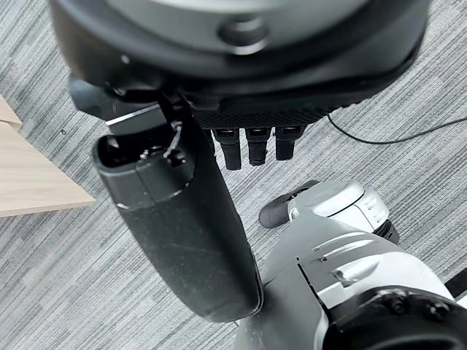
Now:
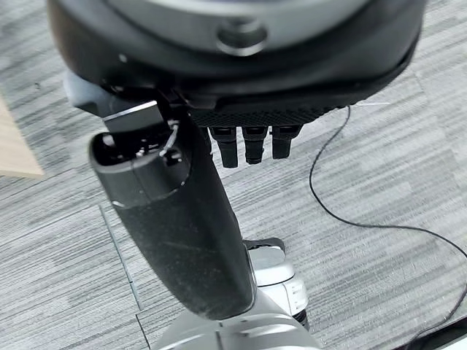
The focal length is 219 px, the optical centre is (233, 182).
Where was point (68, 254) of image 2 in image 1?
[139, 260]
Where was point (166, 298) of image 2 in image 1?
hidden
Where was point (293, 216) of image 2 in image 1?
[324, 158]
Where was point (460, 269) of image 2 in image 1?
out of view
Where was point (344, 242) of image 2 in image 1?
[388, 164]
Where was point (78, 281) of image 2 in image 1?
[155, 280]
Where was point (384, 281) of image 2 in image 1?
[446, 189]
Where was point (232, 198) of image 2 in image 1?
hidden
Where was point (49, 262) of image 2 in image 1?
[127, 271]
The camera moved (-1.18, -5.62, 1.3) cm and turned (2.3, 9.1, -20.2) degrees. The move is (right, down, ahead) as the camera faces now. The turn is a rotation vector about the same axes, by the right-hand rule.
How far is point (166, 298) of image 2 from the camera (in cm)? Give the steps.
In image 1: hidden, so can't triangulate
Depth by eye ≈ 51.9 cm
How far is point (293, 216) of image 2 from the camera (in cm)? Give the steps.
In image 1: (324, 158)
Lens distortion: small
Corrected for the turn = (324, 158) rotated by (-2.3, -9.1, 20.2) degrees = (287, 193)
Shift in y = 193 - 216 = -23 px
Pixels from centre = 193 - 182 = 11 px
Depth = (focal length × move down - pixels from centre × move ahead) / shift = (219 × (-5.62) - 11 × 1.3) / (-23) = (-1230.78 - 14.3) / (-23) = -1245.08 / (-23) = 54.1 cm
